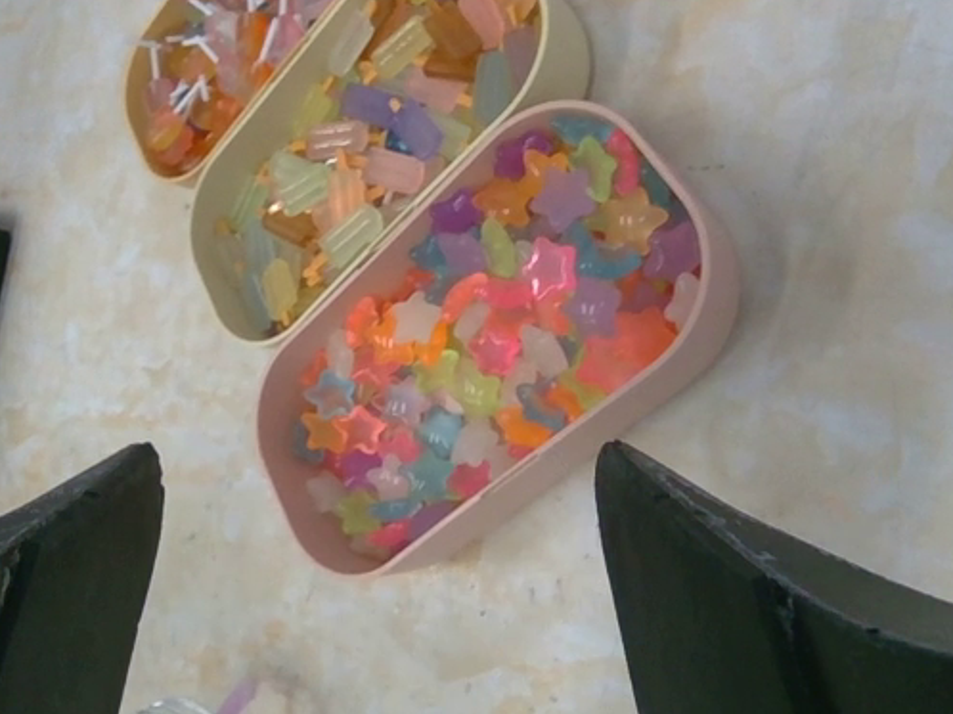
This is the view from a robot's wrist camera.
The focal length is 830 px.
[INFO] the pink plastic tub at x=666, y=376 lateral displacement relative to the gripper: Right 8 centimetres.
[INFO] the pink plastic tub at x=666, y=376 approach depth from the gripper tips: 7 centimetres.
